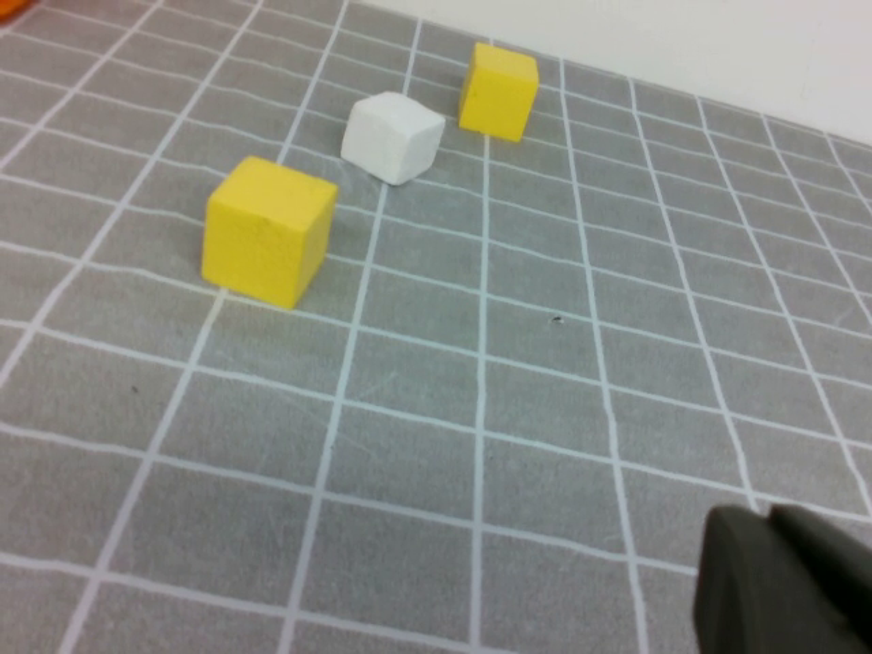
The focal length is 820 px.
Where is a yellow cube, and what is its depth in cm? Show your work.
Pixel: (267, 230)
Endpoints: (243, 293), (287, 167)
Apparent span = sqrt((287 - 243)^2 + (293 - 167)^2) = 133 px
Real span ≈ 4.8 cm
Depth = focal length * real span / apparent span = 820 * 4.8 / 133 = 29.6 cm
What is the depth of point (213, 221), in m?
0.281
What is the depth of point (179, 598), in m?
0.207
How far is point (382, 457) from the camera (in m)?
0.257
